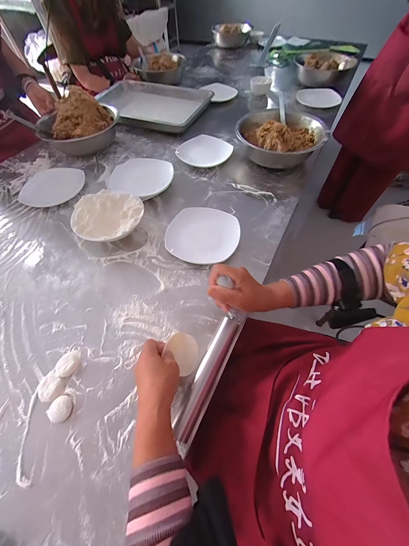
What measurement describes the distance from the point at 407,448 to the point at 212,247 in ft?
1.405

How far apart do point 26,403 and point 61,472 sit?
127 millimetres

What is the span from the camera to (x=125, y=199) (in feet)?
1.824

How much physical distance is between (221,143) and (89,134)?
452 mm

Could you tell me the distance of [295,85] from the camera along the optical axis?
45.62 inches

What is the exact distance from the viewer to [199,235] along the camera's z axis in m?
0.535

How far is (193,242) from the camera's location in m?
0.521

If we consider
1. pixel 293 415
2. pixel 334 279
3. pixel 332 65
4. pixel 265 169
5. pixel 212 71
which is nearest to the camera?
pixel 293 415

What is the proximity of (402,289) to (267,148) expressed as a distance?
53.0 cm

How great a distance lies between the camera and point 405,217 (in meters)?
0.732

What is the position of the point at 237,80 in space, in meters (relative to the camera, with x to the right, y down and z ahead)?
(0.175, -1.018, 1.127)

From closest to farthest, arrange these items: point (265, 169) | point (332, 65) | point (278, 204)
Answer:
1. point (278, 204)
2. point (265, 169)
3. point (332, 65)

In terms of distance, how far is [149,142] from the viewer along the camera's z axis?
0.811m

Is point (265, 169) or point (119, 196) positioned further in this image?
point (265, 169)

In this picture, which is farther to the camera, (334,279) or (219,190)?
(219,190)

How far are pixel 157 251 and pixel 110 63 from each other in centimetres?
133.7

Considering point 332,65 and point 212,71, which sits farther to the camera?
point 212,71

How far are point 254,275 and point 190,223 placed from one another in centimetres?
20.6

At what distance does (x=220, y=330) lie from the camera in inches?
15.56

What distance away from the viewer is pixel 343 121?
1003 millimetres

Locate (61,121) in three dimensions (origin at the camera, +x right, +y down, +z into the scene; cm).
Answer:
(-46.8, -49.5, 69.7)

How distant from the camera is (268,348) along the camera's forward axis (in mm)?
443

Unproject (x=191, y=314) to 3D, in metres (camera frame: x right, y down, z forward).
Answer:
(-0.027, 0.086, 0.441)
